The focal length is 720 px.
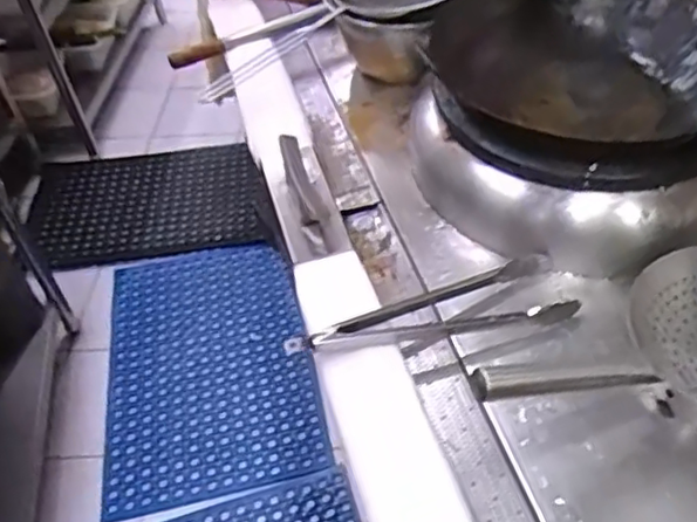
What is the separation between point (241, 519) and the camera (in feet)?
5.11

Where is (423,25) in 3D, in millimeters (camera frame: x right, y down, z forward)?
(119, -372, 1109)

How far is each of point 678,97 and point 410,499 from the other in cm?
69.3

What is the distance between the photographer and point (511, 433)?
77.1 cm

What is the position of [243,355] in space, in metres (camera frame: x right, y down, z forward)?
(-0.274, 0.247, 1.923)

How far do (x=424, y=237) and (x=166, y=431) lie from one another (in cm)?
101.2

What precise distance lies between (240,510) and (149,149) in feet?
5.56

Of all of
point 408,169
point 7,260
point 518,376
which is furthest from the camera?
point 7,260

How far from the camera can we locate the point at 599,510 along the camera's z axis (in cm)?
71.2

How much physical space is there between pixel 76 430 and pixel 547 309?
1.35m

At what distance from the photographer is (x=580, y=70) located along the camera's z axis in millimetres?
1066

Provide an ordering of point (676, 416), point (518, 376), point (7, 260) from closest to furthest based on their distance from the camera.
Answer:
1. point (518, 376)
2. point (676, 416)
3. point (7, 260)

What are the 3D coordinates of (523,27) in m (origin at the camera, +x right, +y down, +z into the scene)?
(0.274, -0.366, 1.091)

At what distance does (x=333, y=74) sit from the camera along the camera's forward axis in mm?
1325

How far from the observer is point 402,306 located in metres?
0.86

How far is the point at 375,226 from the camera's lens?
1047 millimetres

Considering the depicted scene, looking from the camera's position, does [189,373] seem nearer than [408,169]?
No

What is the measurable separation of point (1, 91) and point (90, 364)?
3.589 feet

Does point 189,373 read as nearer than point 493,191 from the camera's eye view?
No

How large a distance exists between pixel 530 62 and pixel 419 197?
26.6cm

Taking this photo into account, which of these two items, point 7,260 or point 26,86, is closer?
point 7,260

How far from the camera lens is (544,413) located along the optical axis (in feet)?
2.57

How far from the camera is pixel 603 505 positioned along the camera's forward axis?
0.71 m
